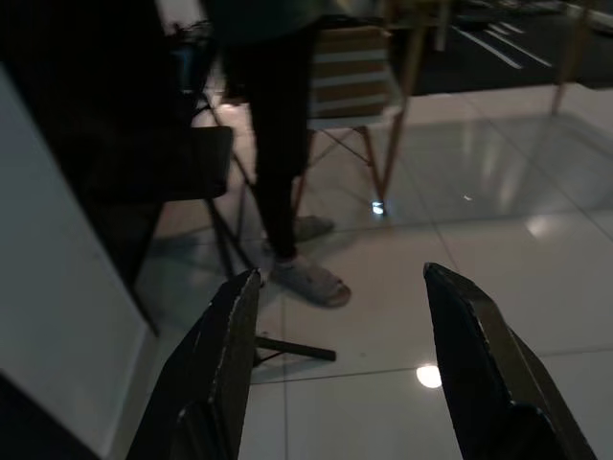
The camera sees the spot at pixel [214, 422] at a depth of 0.07 metres.
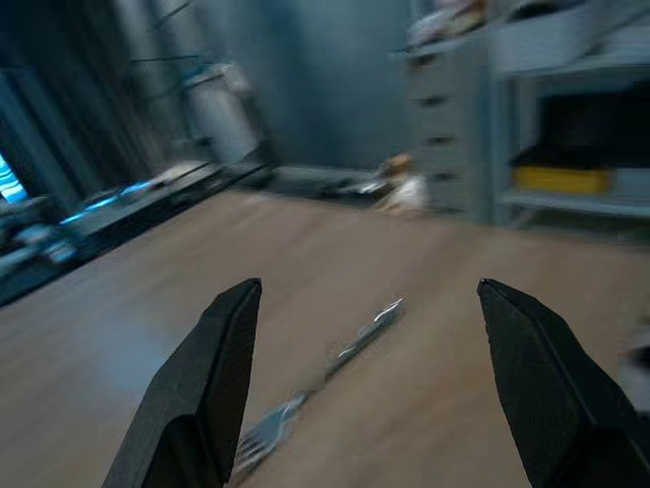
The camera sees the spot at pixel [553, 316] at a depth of 0.08 metres.
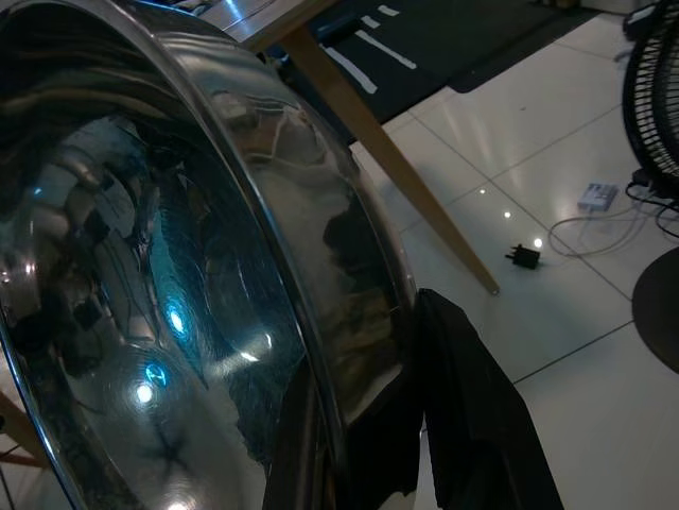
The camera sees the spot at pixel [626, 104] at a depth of 0.50 metres.
